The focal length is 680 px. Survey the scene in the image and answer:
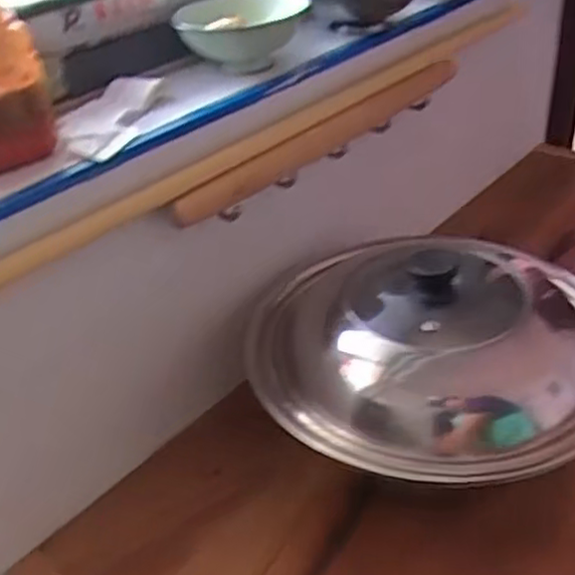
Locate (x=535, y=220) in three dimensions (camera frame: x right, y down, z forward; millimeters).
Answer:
(366, -99, 1017)

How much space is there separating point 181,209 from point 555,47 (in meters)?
0.791

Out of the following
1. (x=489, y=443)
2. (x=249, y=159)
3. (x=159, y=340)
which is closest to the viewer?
(x=489, y=443)

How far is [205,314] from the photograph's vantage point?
689mm

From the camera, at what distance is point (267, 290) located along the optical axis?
0.724m

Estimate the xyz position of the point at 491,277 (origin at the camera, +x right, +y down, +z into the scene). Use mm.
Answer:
(201, -10, 680)

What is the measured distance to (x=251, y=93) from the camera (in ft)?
2.008

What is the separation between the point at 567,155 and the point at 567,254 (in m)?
0.313

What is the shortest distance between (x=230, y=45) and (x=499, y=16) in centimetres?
45.3

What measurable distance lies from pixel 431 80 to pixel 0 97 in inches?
20.28

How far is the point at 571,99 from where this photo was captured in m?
1.135

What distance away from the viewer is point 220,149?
60.0 centimetres

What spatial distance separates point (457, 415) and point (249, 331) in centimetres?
27.1

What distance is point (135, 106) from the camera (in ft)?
1.976

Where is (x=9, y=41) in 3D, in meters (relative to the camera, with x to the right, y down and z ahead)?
(-0.205, -0.182, 0.494)

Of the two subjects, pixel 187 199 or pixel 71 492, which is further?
pixel 71 492

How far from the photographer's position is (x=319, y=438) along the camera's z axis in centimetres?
55.1

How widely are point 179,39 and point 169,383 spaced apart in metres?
0.352

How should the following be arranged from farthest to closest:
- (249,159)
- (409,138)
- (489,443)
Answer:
(409,138) > (249,159) > (489,443)

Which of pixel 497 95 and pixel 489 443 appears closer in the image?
pixel 489 443

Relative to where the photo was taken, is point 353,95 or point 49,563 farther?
point 353,95

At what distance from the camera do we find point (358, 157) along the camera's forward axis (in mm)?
975

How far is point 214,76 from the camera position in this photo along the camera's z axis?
0.657 metres
